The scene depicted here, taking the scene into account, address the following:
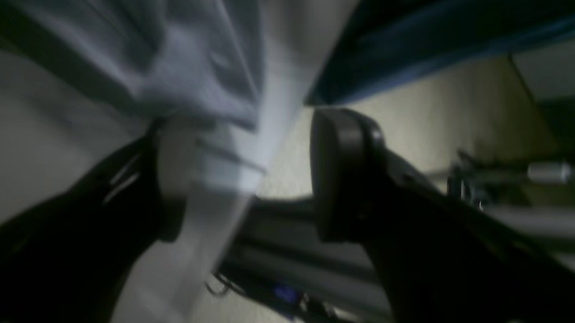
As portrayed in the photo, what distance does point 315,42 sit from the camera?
255mm

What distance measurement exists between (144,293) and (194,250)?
3.4cm

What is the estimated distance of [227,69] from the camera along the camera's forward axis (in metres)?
0.195

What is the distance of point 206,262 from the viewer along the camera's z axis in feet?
0.622

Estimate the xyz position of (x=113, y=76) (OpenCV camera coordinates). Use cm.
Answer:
(-9.1, -4.5, 15.5)

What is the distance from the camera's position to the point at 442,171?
1.837m

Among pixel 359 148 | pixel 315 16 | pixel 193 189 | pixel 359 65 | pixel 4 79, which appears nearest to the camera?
pixel 359 148

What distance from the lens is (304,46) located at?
246mm

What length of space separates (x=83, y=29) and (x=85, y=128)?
0.166ft

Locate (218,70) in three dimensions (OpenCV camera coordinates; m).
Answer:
(-0.043, -0.057, 0.190)

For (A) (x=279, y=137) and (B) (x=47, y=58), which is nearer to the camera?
(B) (x=47, y=58)

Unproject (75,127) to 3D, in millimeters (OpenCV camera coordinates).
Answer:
(-108, -17, 150)

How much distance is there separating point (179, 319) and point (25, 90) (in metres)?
0.146

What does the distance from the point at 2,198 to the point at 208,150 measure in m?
0.103

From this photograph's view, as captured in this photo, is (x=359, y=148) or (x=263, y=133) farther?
(x=263, y=133)

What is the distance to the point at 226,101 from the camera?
196 millimetres

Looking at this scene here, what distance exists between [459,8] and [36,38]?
98.9 cm

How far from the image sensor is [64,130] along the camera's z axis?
0.147 metres

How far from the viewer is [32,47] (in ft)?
0.453

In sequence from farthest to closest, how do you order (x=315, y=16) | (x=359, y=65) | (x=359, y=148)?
(x=359, y=65) > (x=315, y=16) > (x=359, y=148)

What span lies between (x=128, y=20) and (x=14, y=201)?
0.107 m

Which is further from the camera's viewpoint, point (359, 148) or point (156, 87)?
point (156, 87)

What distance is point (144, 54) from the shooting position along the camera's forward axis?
0.161 meters
